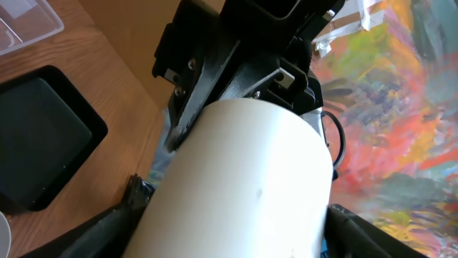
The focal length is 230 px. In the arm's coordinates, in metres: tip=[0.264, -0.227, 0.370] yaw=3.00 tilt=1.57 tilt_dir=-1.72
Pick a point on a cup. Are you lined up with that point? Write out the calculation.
Cup: at (243, 187)
Going straight down, the gripper lands at: (227, 211)
Error right in the picture ≈ -0.023 m (measured parallel to the ground, though from here the point appears right of the landing spot)
Error up in the picture ≈ -0.017 m (measured parallel to the ground, though from here the point appears above the landing spot)
Picture right, in the arm's axes = (cos(yaw), sin(yaw)) = (cos(3.00), sin(3.00)) = (-0.990, 0.141)
Picture up, in the arm's axes = (-sin(yaw), cos(yaw)) = (-0.141, -0.990)
Move = error right × picture right + error up × picture up = -0.023 × (-0.990, 0.141) + (-0.017) × (-0.141, -0.990) = (0.025, 0.014) m
New position = tip + move = (0.264, -0.227) + (0.025, 0.014) = (0.289, -0.213) m
Length of the move = √(0.025² + 0.014²) = 0.029 m
Lined up (within 0.02 m)? 0.029 ≥ 0.02, so no
